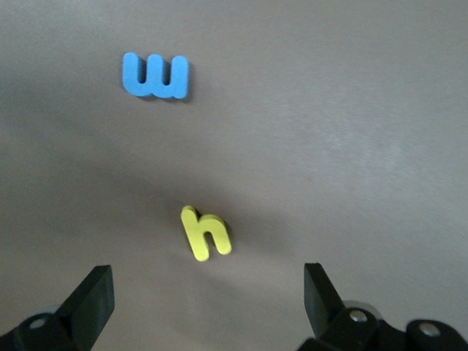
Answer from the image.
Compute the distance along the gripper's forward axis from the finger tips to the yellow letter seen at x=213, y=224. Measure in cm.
About 3.5 cm
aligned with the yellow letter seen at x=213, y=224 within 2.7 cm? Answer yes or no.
Yes
